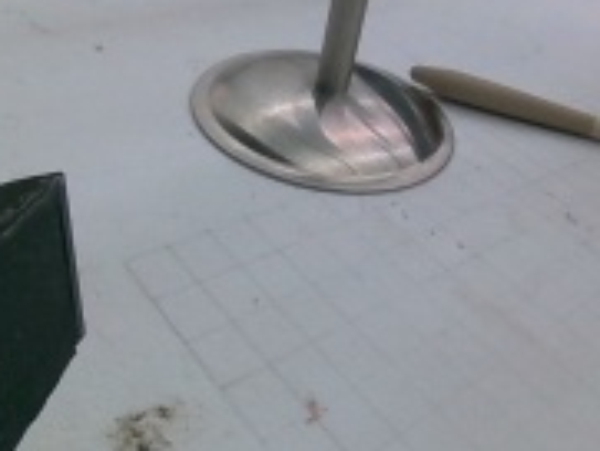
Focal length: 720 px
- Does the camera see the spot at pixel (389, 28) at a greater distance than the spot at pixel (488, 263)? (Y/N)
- Y
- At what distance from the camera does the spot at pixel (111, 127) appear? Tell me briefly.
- Close to 36.5 cm.
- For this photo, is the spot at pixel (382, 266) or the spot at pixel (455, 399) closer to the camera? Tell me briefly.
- The closer one is the spot at pixel (455, 399).
